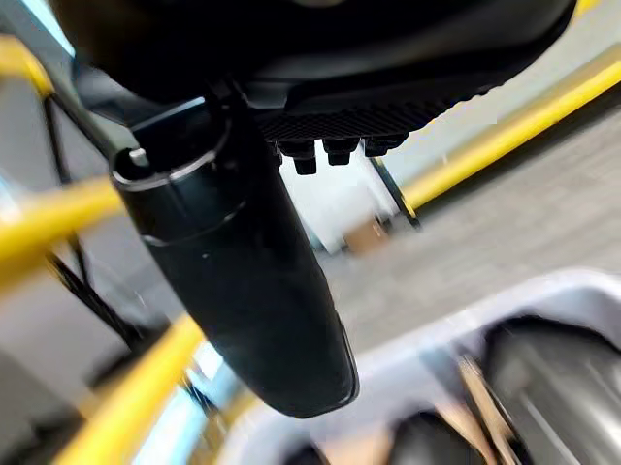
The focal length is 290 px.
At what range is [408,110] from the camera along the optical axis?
2.44 inches

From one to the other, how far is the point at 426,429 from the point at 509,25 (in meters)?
0.377

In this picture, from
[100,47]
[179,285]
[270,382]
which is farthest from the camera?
[270,382]

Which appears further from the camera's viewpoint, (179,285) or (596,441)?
(596,441)

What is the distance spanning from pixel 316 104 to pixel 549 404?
305 mm

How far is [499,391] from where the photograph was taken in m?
0.274

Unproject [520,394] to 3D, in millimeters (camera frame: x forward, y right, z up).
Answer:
(257, 186, -136)

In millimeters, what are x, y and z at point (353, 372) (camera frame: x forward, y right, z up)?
(102, 15, -46)

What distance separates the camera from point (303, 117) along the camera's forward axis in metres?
0.064

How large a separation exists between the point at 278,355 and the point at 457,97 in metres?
0.073

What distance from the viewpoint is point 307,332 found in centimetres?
7.9

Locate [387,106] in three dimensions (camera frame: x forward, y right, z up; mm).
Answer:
(60, 16, 28)

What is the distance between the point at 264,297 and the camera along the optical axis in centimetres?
6.8

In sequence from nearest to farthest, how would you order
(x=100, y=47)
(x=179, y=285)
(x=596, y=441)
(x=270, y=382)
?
(x=100, y=47)
(x=179, y=285)
(x=270, y=382)
(x=596, y=441)

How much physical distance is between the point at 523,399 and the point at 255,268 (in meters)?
0.303

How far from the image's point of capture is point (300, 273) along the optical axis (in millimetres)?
72

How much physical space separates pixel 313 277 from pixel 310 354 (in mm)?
23

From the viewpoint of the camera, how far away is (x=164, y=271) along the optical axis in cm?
6.2

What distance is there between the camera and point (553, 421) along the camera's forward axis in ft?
0.730

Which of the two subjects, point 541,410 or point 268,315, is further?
point 541,410

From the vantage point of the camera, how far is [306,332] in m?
0.079

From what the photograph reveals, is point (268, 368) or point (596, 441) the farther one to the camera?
point (596, 441)
